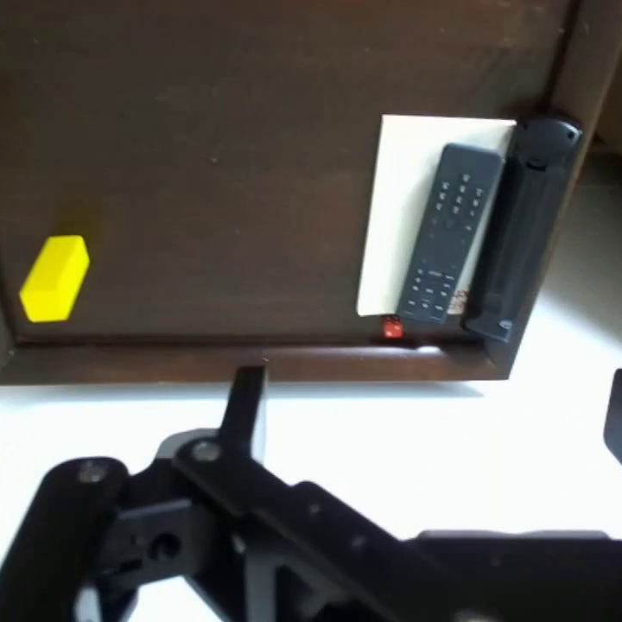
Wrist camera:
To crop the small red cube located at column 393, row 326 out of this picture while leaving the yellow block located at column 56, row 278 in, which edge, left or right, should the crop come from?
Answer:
right
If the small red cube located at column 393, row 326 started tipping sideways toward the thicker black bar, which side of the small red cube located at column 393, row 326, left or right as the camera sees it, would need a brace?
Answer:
right
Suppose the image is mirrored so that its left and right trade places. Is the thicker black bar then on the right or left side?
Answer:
left
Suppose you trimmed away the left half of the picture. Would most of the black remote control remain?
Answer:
yes
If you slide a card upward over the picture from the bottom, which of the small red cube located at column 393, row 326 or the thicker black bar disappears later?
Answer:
the thicker black bar
